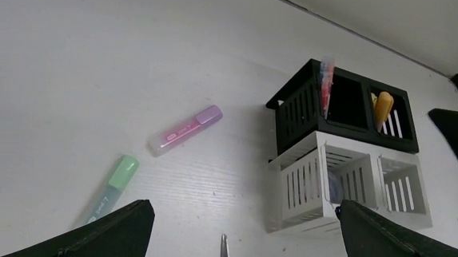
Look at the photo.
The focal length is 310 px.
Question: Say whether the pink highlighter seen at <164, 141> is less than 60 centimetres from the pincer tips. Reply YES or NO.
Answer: YES.

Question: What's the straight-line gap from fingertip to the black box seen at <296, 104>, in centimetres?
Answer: It's 33.3 centimetres.

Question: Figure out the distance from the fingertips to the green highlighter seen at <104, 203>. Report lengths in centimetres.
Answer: Around 26.6 centimetres, I'd say.

